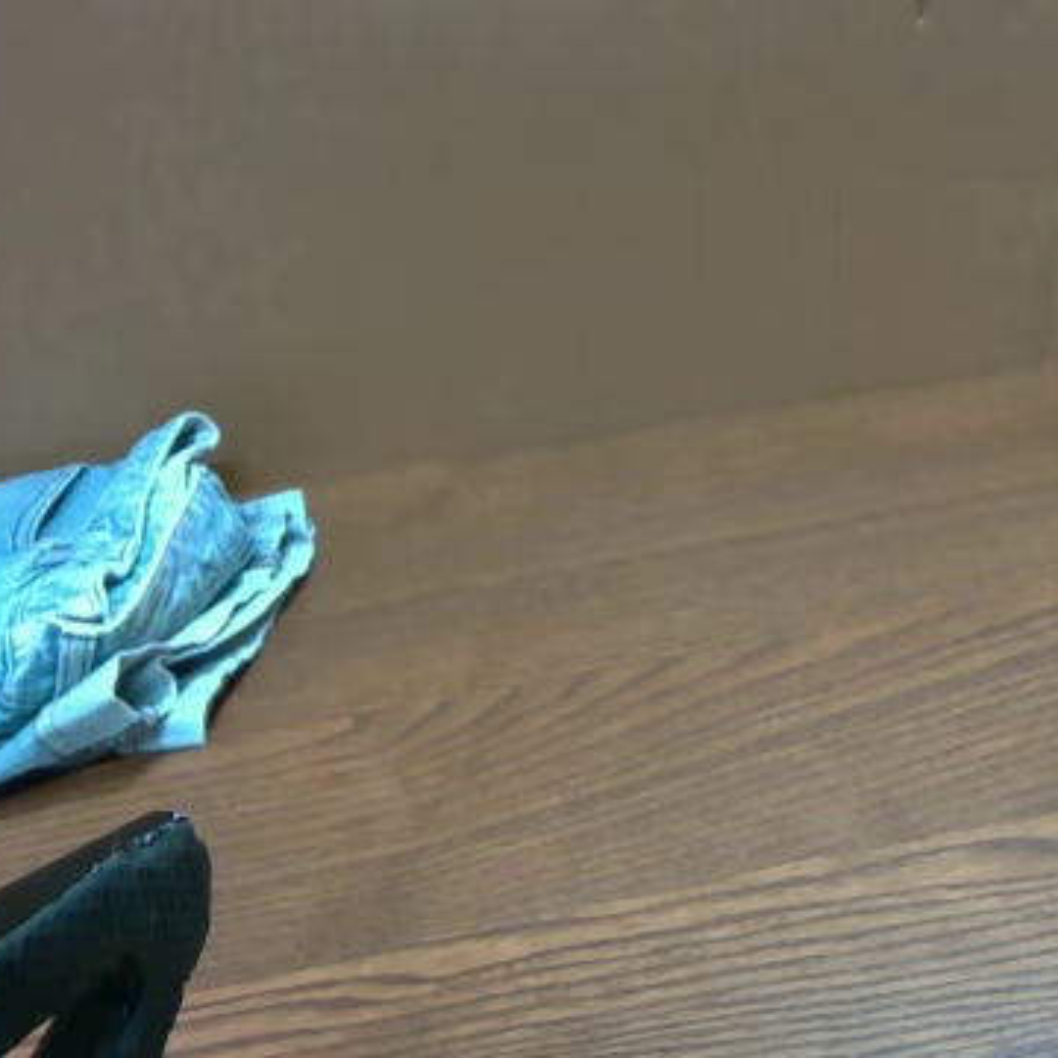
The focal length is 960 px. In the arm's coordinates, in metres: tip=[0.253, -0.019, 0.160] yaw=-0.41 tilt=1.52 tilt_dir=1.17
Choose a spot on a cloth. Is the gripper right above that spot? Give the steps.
Cloth: pixel (7, 627)
Going straight down, the gripper lands: below the picture
Gap right in the picture ≈ -0.302 m
Gap up in the picture ≈ 0.271 m
Picture right, in the arm's axes = (cos(yaw), sin(yaw)) = (cos(-0.41), sin(-0.41)) = (0.917, -0.399)
Picture up, in the arm's axes = (-sin(yaw), cos(yaw)) = (0.399, 0.917)
Move = gap right × picture right + gap up × picture up = -0.302 × (0.917, -0.399) + 0.271 × (0.399, 0.917) = (-0.169, 0.369) m
Target = tip + move = (0.253, -0.019) + (-0.169, 0.369) = (0.084, 0.350) m
Length of the move = √((-0.169)² + 0.369²) = 0.406 m
Lined up (within 0.02 m)? 0.406 ≥ 0.02, so no
